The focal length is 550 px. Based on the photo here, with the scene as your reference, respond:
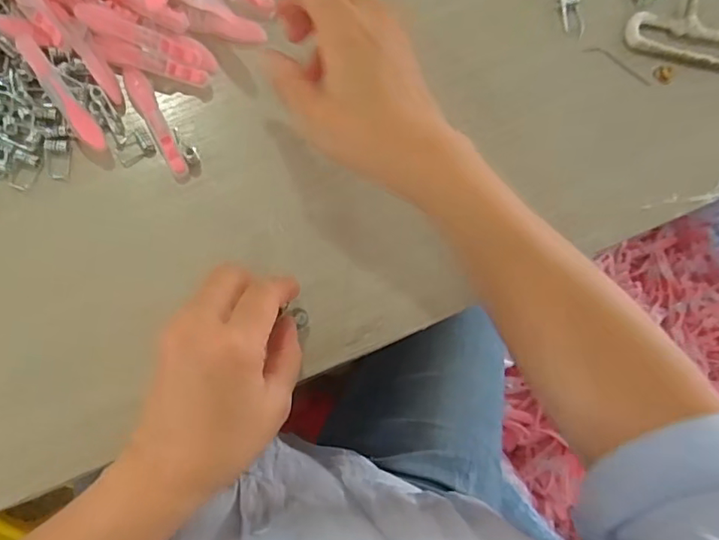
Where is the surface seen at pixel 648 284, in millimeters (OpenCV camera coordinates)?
(425, 30, 920)

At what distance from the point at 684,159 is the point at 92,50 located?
0.385 metres

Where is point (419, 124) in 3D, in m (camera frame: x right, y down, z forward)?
(0.026, -0.069, 0.283)

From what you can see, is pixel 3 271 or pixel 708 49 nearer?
pixel 3 271

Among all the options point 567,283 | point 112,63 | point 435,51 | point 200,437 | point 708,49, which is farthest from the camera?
point 708,49

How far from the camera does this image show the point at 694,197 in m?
0.395

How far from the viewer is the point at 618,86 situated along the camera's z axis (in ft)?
1.360

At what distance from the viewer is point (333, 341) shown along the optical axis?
13.13 inches

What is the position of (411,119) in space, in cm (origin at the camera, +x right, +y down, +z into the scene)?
(2.2, -7.1, 28.3)

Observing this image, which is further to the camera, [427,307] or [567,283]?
[427,307]

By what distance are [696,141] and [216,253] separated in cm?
32.6

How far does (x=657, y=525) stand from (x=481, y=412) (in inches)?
10.65

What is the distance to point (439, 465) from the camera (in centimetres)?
48.8

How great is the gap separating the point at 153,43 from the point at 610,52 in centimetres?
29.9

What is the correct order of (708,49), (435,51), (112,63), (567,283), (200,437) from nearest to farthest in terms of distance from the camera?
(200,437) → (567,283) → (112,63) → (435,51) → (708,49)

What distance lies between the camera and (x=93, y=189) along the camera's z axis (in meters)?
0.325

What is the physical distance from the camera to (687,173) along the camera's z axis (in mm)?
405

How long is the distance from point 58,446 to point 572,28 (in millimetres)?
425

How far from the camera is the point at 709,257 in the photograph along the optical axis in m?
1.019

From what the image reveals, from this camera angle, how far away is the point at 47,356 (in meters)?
0.301

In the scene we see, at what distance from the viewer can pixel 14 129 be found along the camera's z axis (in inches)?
12.21

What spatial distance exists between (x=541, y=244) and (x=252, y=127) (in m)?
0.186

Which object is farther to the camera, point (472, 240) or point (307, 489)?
point (307, 489)
